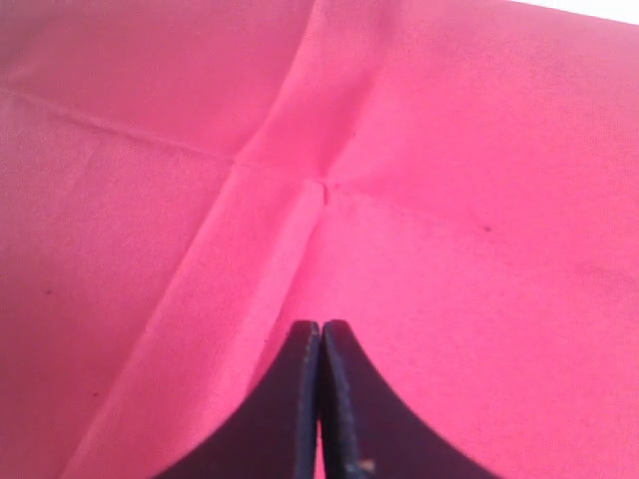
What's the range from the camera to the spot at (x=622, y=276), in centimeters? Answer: Approximately 21.2 centimeters.
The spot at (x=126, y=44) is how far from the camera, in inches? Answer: About 11.7 inches from the camera.
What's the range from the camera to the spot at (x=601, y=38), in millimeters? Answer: I'd estimate 261 millimeters.
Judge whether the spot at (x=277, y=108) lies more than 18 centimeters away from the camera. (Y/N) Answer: Y
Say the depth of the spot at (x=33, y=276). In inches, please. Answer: It's about 9.4 inches away.
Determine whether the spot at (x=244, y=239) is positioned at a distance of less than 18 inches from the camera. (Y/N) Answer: Y
